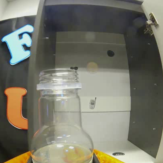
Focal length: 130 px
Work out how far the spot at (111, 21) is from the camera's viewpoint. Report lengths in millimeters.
It's 447mm away.
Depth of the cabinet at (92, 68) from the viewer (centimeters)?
56.6cm, roughly.
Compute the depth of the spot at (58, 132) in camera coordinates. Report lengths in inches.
The depth is 3.7in.
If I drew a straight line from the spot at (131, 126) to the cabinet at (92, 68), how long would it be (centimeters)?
Roughly 33.6cm in a straight line.
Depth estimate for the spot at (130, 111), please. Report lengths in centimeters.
52.9cm.
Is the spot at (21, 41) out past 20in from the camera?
Yep.
